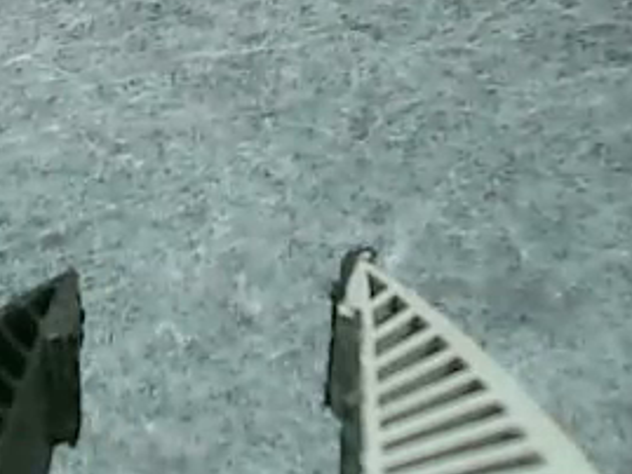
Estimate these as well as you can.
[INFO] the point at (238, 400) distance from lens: 177 millimeters.
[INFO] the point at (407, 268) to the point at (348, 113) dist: 29 millimeters.
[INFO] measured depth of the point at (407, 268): 185 millimeters.
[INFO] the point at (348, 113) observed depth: 192 millimeters.
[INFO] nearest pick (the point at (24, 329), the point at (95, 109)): The point at (24, 329).
